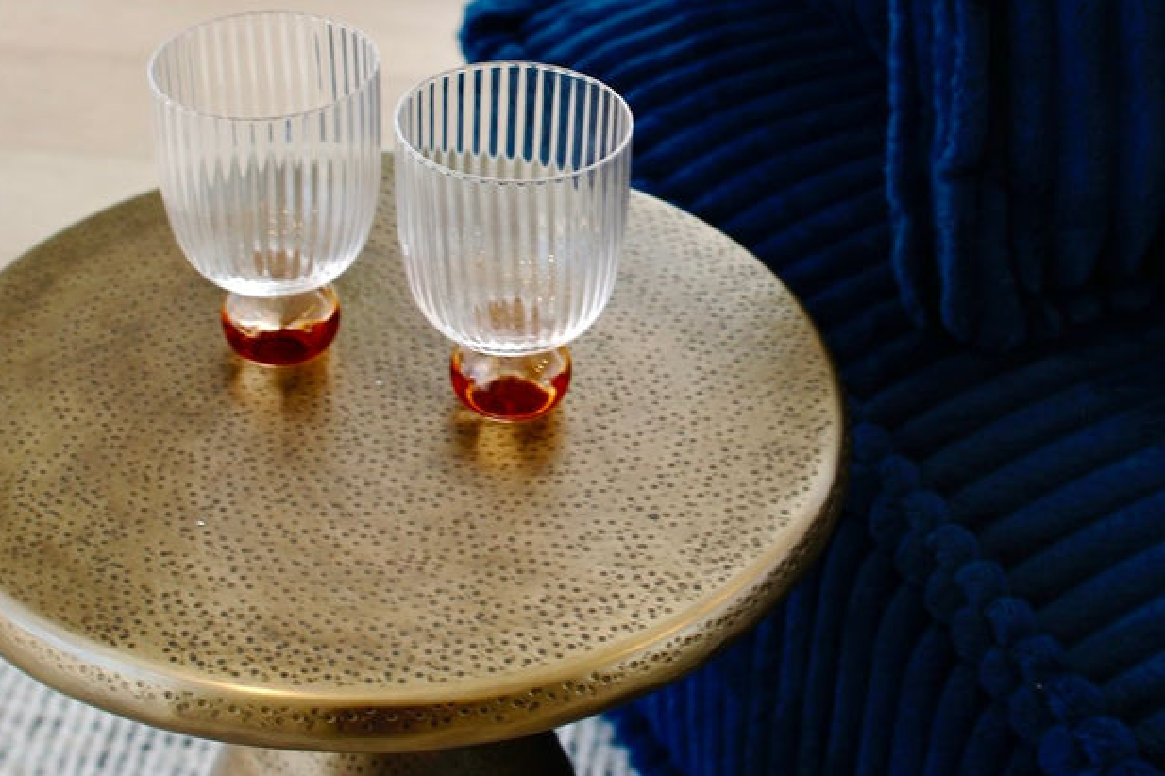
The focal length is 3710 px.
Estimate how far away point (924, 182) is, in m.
1.569
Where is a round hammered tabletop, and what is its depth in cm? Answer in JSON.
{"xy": [365, 495], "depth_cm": 139.9}
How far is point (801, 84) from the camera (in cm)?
170.9
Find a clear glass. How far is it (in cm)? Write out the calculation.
Position in the image: (514, 218)
Edge pixels: (508, 414), (514, 65)
Size in pixels = √((514 - 508)² + (414 - 65)²) = 349 px
True size ≈ 13.5 cm
Depth = focal length × true size / size in pixels = 3710 × 13.5 / 349 = 143.5 cm
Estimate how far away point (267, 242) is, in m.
1.468
